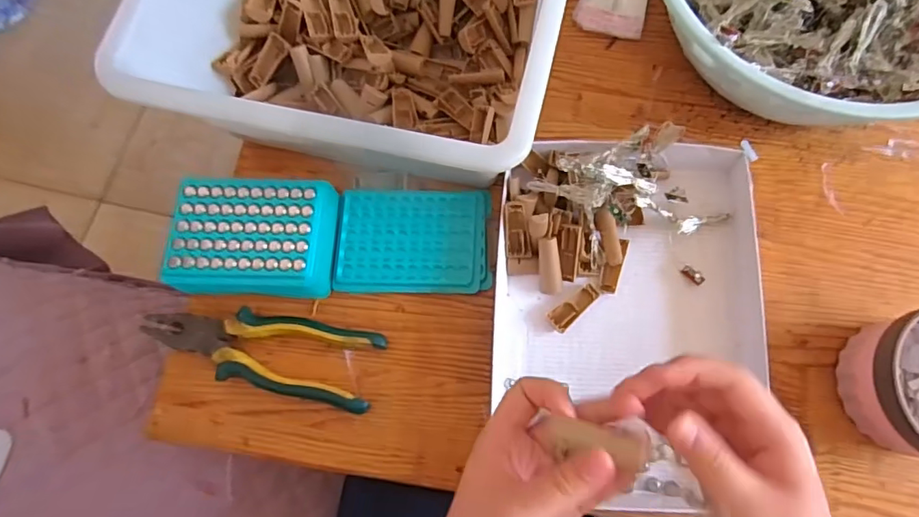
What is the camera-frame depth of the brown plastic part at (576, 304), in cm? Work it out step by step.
Edges: (551, 326), (599, 290)
True size parallel to the image plane ≈ 5.1 cm
Size in the image = √((599 - 551)² + (326 - 290)²) = 60 px
Focal length ≈ 520 px
Depth = focal length · true size / size in the image = 520 · 5.1 / 60 = 44.2 cm
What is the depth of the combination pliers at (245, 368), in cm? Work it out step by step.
Edges: (142, 324), (386, 346)
True size parallel to the image plane ≈ 20.5 cm
Size in the image = √((386 - 142)² + (346 - 324)²) = 245 px
Depth = focal length · true size / size in the image = 520 · 20.5 / 245 = 43.5 cm
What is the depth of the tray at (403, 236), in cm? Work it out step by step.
Edges: (336, 243), (487, 245)
True size parallel to the image plane ≈ 13.7 cm
Size in the image = √((487 - 336)² + (245 - 243)²) = 151 px
Depth = focal length · true size / size in the image = 520 · 13.7 / 151 = 47.2 cm
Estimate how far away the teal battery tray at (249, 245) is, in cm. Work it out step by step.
Edges: (166, 238), (335, 238)
True size parallel to the image plane ≈ 14.7 cm
Size in the image = 335 - 166 = 169 px
Depth = focal length · true size / size in the image = 520 · 14.7 / 169 = 45.2 cm
